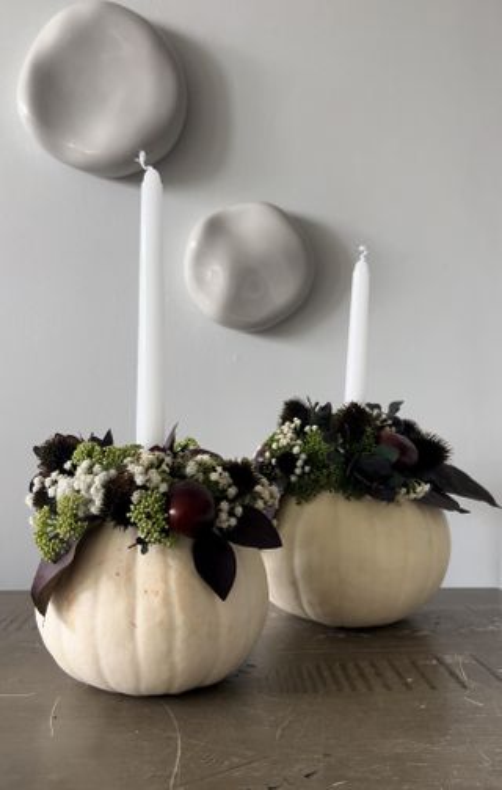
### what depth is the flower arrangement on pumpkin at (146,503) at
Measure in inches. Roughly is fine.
31 inches

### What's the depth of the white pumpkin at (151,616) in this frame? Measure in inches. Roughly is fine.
31 inches

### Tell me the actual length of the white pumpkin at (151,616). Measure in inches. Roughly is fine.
6 inches

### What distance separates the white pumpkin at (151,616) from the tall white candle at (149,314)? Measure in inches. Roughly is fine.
9 inches

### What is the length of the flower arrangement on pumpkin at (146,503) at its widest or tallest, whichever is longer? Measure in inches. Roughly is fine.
7 inches

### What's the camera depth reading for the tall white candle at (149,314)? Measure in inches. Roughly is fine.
34 inches

